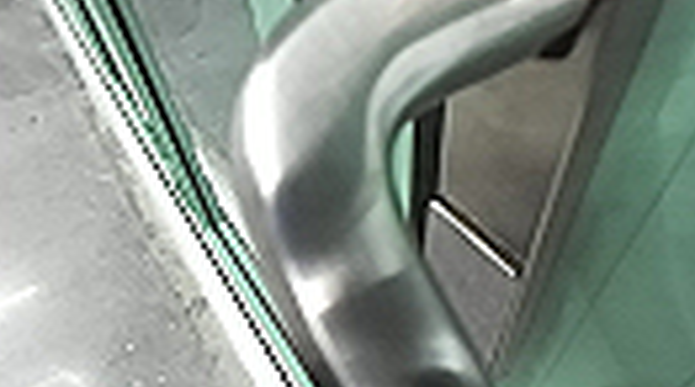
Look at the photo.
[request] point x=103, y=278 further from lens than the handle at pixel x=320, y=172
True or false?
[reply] True.
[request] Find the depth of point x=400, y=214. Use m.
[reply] Close to 0.082 meters.
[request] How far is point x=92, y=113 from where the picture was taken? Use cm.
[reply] It's about 177.0 centimeters away.
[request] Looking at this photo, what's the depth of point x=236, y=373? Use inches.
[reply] Depth: 43.1 inches.
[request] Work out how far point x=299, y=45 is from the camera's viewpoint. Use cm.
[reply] Maybe 7.4 centimeters.
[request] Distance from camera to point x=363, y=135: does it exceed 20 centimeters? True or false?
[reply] False.
